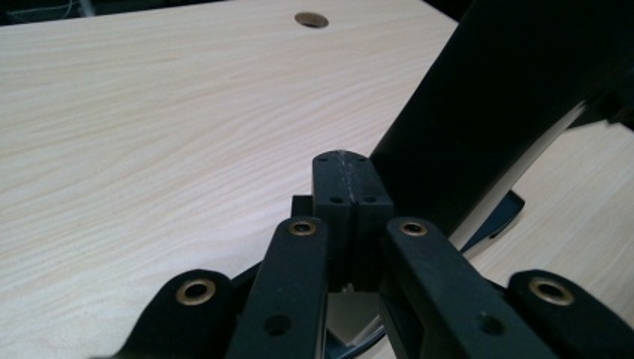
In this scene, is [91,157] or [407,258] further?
[91,157]

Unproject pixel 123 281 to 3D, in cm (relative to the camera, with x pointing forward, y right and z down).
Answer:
(20.3, -12.2, 6.4)

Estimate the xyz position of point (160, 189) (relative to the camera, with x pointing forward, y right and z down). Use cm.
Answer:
(24.9, -12.0, 0.7)

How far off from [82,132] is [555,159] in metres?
0.469

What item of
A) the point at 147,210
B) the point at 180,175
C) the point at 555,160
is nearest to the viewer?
the point at 147,210

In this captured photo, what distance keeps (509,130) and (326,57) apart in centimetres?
35.8

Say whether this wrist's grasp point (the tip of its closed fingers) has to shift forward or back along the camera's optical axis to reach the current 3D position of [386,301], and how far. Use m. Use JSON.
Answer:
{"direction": "back", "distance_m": 0.028}

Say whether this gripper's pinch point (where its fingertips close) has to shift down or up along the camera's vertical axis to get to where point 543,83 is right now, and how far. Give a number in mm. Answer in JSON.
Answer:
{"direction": "up", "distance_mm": 24}

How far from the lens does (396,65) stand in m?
0.427

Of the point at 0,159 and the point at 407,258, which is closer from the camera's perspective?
the point at 407,258

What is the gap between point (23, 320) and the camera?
0.181m

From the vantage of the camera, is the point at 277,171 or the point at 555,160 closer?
the point at 277,171

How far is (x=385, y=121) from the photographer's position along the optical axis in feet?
1.136

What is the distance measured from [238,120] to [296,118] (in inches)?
2.25

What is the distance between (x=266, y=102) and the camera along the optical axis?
333mm

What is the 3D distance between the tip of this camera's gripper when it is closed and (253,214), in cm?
15.1

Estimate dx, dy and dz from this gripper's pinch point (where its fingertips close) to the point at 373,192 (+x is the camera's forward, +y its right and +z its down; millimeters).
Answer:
(-20, 6, 2)

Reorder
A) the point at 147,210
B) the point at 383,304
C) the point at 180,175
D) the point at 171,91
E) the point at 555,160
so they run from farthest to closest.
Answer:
the point at 555,160, the point at 171,91, the point at 180,175, the point at 147,210, the point at 383,304

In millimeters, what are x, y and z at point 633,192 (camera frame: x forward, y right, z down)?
(341, 334, 13)

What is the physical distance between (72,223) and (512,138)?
26.1cm

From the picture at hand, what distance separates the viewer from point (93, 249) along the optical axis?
212 mm

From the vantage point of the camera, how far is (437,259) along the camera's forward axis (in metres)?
0.066

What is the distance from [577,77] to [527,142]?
1.7cm

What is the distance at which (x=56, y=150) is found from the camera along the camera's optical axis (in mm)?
255

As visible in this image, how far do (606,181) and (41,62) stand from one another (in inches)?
23.36

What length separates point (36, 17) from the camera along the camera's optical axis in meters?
1.342

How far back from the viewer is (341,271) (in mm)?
90
